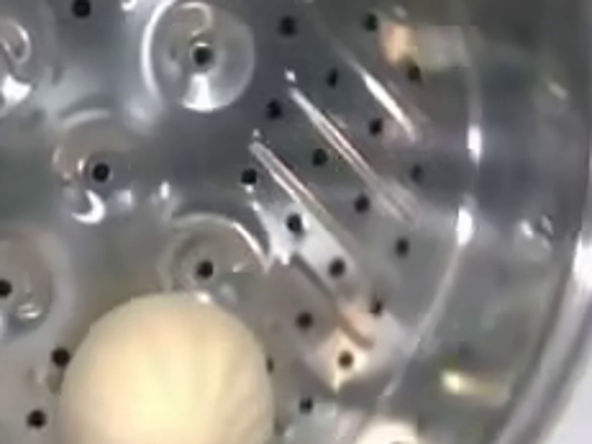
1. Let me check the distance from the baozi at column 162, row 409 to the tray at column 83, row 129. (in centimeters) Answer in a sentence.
The distance separating the baozi at column 162, row 409 and the tray at column 83, row 129 is roughly 9.7 cm.
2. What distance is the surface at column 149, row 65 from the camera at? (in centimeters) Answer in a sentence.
The photo places the surface at column 149, row 65 at a depth of 28.3 cm.
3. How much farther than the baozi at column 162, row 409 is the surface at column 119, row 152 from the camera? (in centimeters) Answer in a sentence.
The depth of the surface at column 119, row 152 minus the depth of the baozi at column 162, row 409 comes out to 4.2 cm.
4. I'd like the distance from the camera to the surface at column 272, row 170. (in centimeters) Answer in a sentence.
The distance between the camera and the surface at column 272, row 170 comes out to 30.7 cm.
